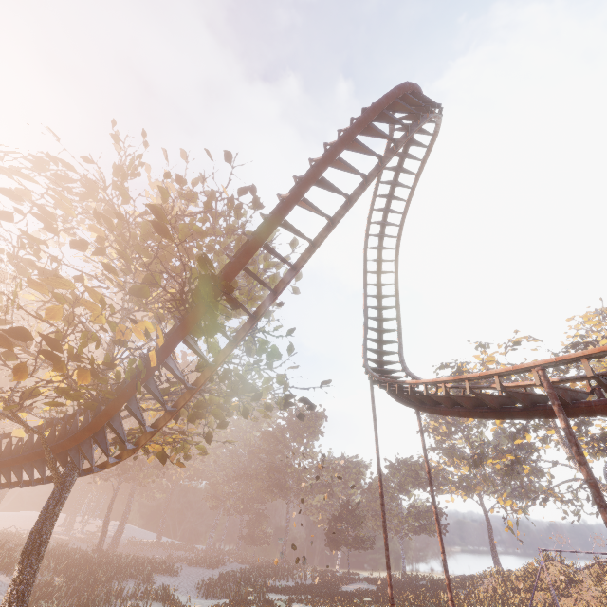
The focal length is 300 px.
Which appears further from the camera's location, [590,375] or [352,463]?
[352,463]

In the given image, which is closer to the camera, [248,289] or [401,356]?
[248,289]

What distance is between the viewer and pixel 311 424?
203ft

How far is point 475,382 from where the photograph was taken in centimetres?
3512

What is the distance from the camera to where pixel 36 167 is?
1052 centimetres

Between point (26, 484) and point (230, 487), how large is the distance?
6914cm

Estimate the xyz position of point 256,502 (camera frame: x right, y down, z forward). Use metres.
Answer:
(-11.35, 48.04, 73.38)

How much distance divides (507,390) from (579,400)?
1454 mm

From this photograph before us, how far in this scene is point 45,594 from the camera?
810 inches

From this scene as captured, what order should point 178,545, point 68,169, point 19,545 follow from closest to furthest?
point 68,169 < point 19,545 < point 178,545

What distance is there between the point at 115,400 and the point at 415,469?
63.0 m

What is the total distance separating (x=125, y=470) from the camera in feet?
141

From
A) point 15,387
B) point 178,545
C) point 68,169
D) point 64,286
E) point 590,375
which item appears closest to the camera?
point 590,375

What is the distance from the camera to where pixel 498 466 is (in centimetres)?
4062

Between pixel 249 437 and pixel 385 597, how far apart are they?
5073 centimetres

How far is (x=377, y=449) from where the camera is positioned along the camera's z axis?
1302cm

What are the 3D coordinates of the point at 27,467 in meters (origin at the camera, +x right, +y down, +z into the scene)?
(-10.88, 6.44, 11.95)

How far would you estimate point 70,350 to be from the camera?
7840mm

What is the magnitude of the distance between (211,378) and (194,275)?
337 cm

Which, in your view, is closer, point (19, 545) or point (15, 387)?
point (15, 387)

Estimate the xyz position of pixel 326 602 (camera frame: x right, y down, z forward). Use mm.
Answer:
(2107, 27129, 27516)

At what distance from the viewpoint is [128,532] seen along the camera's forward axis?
78.5 metres

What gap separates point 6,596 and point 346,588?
41.1 metres
